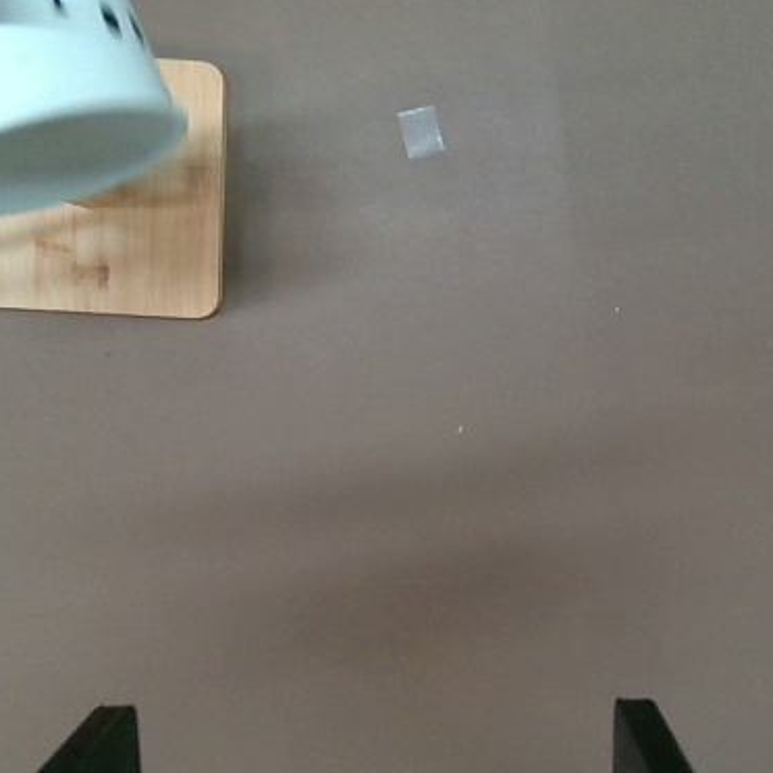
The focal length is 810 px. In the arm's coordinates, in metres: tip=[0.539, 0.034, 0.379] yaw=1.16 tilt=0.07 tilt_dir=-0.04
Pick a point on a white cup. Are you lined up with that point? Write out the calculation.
White cup: pixel (7, 21)
Going straight down, the gripper lands at: (402, 421)
Error right in the picture ≈ -0.102 m
Error up in the picture ≈ 0.162 m
Picture right, in the arm's axes = (cos(yaw), sin(yaw)) = (cos(1.16), sin(1.16)) = (0.399, 0.917)
Picture up, in the arm's axes = (-sin(yaw), cos(yaw)) = (-0.917, 0.399)
Move = error right × picture right + error up × picture up = -0.102 × (0.399, 0.917) + 0.162 × (-0.917, 0.399) = (-0.189, -0.029) m
Target = tip + move = (0.539, 0.034) + (-0.189, -0.029) = (0.350, 0.005) m
Length of the move = √((-0.189)² + (-0.029)²) = 0.191 m
Lined up (within 0.02 m)? 0.191 ≥ 0.02, so no
